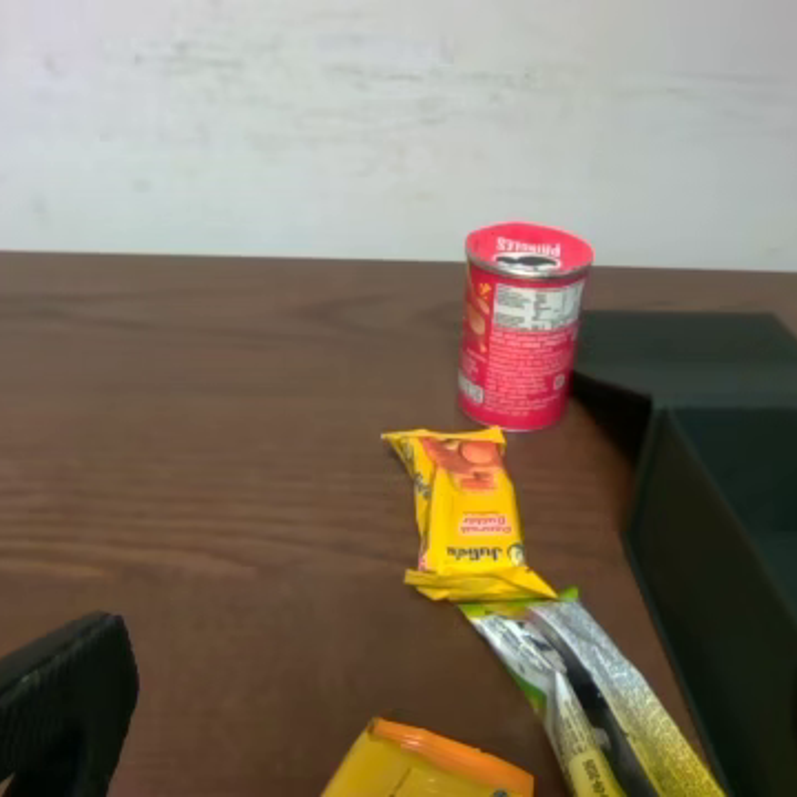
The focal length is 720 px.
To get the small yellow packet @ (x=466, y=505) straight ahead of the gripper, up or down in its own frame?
Go down.
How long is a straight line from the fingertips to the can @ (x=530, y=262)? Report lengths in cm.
Estimated at 31.0 cm.
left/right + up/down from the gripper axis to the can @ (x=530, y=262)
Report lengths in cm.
Go 3.7 cm right and 3.1 cm down.
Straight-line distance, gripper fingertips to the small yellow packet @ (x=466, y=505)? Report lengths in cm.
roughly 22.6 cm
